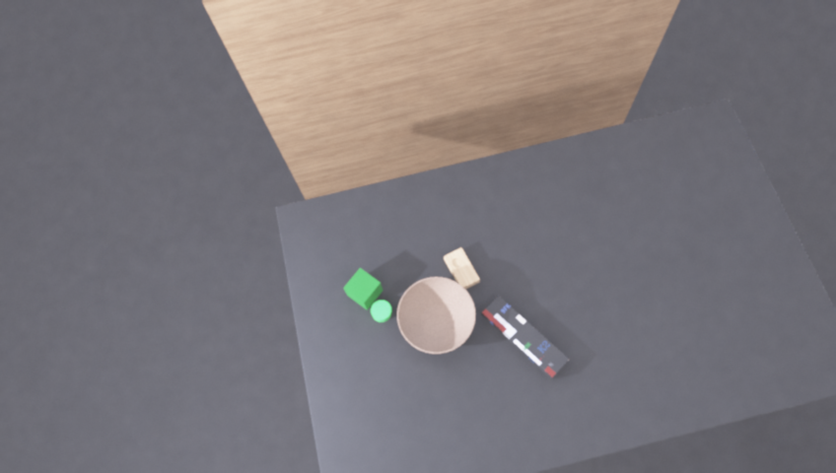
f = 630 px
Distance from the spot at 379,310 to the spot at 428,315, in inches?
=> Approx. 3.4 inches
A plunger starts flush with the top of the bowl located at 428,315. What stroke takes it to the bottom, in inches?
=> Approx. 1.7 inches
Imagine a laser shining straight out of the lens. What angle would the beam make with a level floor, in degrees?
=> Approx. 68°
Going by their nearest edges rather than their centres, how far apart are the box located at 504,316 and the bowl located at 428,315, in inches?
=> Approx. 0.8 inches
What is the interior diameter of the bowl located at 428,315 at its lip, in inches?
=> Approx. 5.0 inches
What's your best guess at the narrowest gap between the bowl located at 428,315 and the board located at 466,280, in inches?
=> Approx. 0.6 inches
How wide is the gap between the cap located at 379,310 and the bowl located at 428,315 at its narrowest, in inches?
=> Approx. 0.9 inches
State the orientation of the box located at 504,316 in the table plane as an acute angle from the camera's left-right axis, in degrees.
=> Approx. 45°
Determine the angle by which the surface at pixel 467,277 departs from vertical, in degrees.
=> Approx. 89°
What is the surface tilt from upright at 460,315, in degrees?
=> Approx. 53°
